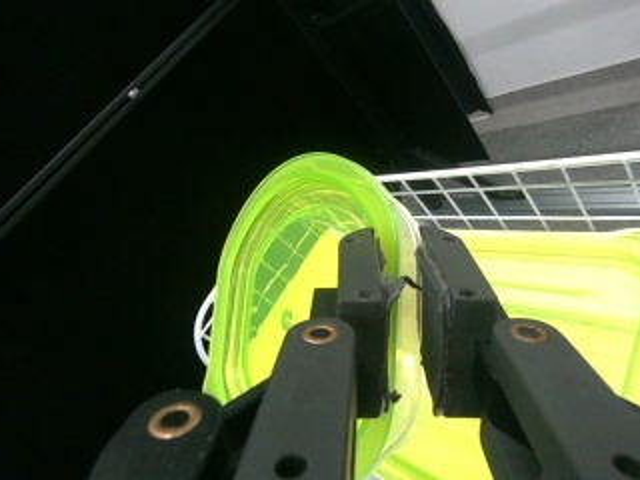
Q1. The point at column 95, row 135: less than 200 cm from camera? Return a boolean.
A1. true

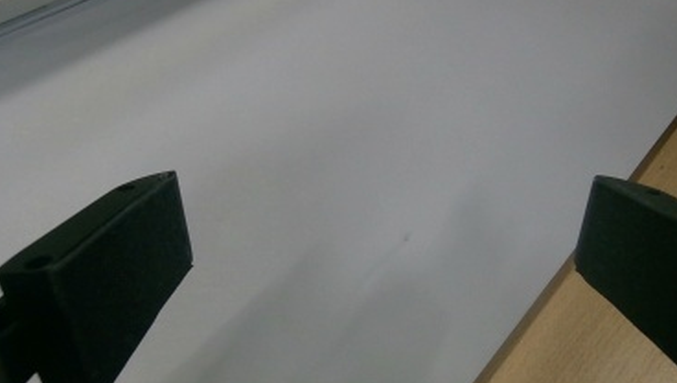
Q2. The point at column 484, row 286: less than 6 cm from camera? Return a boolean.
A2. false

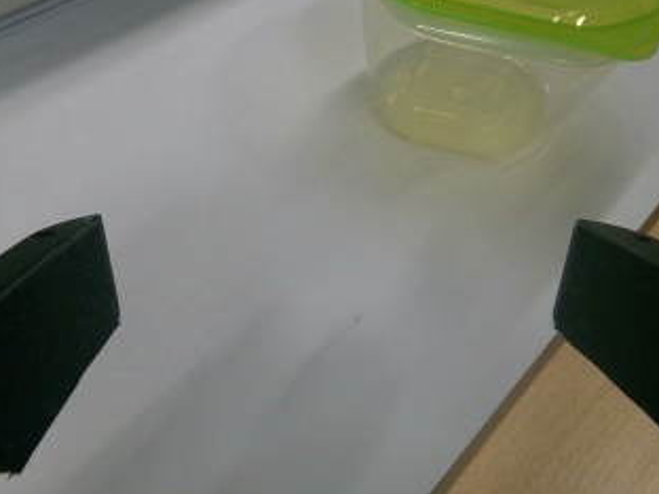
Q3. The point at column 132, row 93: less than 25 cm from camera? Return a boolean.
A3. true

